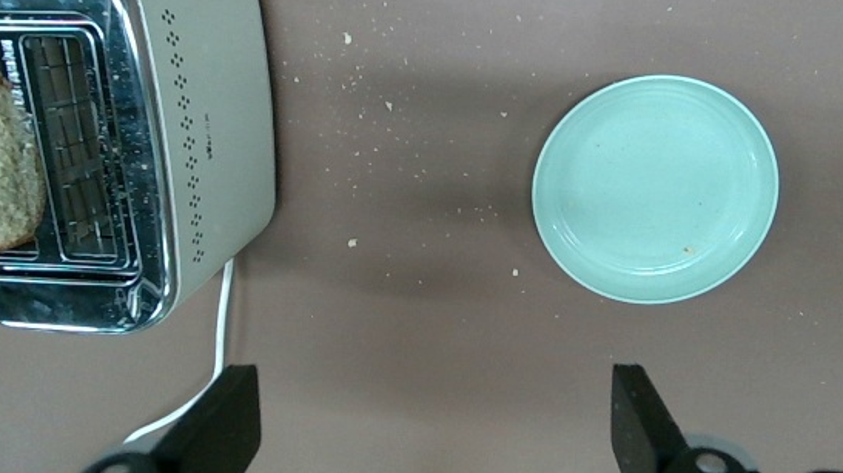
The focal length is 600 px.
Of the mint-green plate near (x=657, y=182) and the toaster, the object with the larger distance to the gripper's fingertips is the mint-green plate.
Vertical direction of the toaster from the bread slice in the frame: up
If the robot picked up the bread slice, it would carry it to the mint-green plate near (x=657, y=182) by moving it to the right in the frame.
